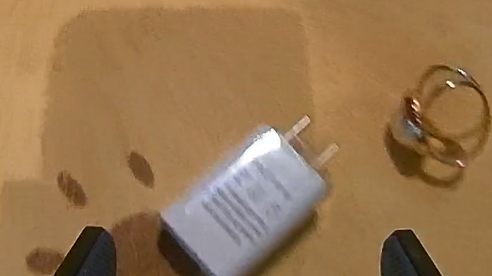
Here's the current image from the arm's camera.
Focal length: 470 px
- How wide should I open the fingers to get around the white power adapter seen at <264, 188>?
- Around 28 mm, I'd say.
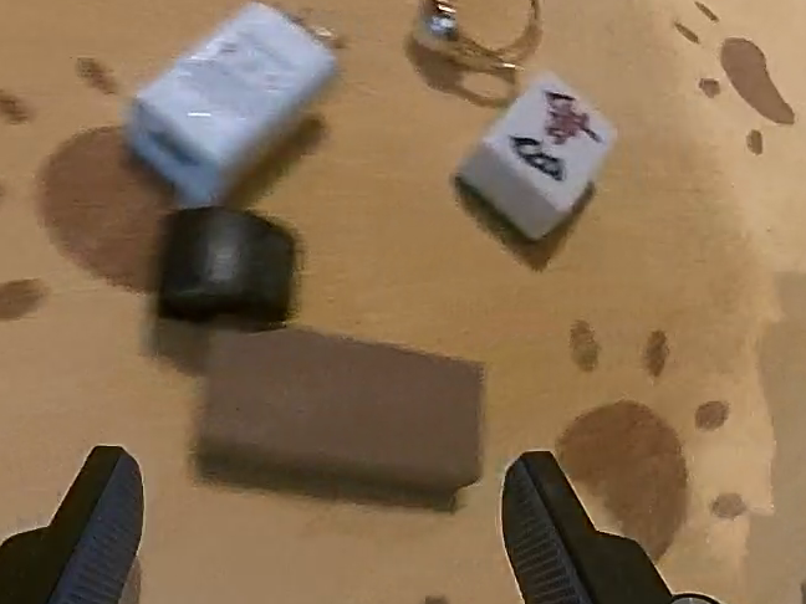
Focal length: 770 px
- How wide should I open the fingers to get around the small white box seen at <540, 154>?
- Around 29 mm, I'd say.
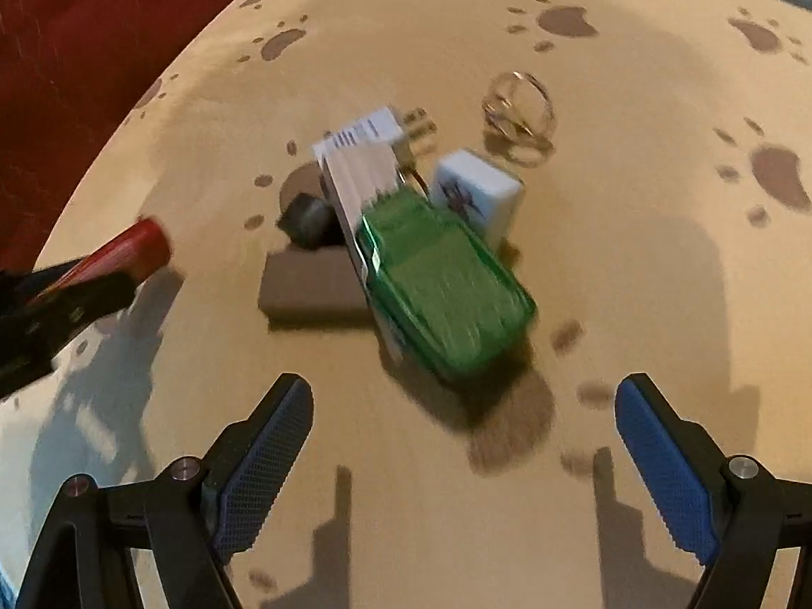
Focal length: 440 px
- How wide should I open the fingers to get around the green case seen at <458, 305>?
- Around 41 mm, I'd say.
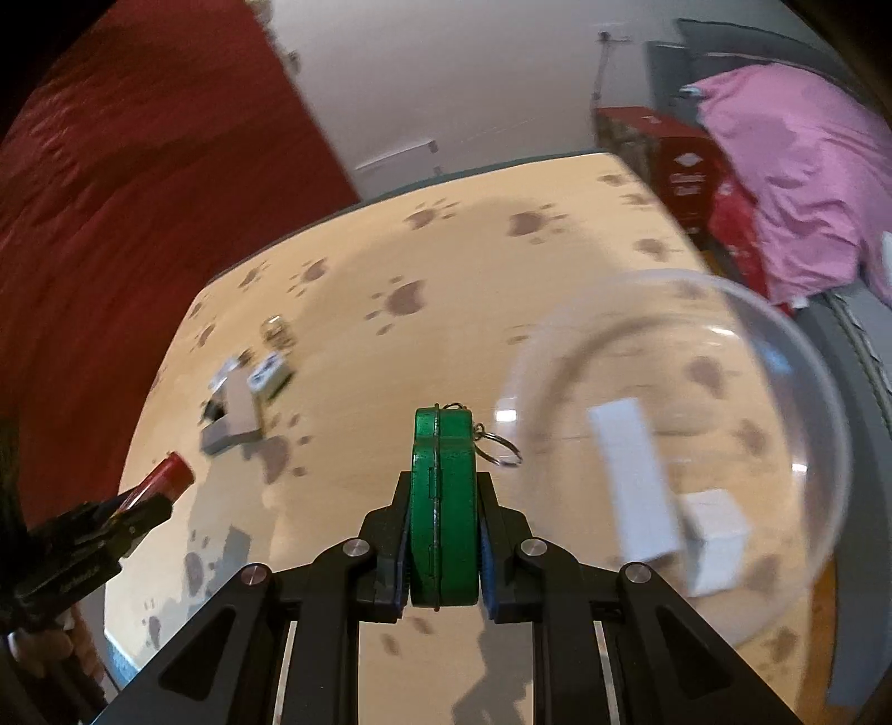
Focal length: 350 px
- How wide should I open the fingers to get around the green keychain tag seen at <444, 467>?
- Around 19 mm, I'd say.
